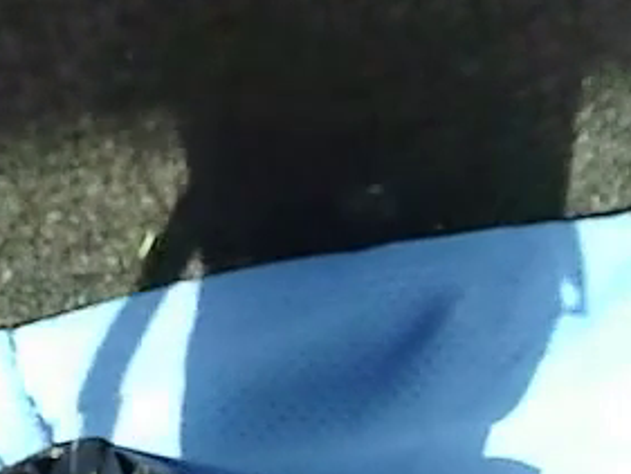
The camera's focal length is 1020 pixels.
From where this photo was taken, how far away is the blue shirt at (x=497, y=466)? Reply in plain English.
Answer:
The camera sees the blue shirt at (x=497, y=466) at a depth of 12.7 centimeters.
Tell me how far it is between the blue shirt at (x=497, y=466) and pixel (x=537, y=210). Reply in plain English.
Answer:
From the blue shirt at (x=497, y=466) to pixel (x=537, y=210) it is 3.3 centimeters.
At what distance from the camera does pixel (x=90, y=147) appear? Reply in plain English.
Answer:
Pixel (x=90, y=147) appears at a camera distance of 10.0 centimeters.
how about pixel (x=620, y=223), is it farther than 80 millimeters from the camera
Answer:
Yes
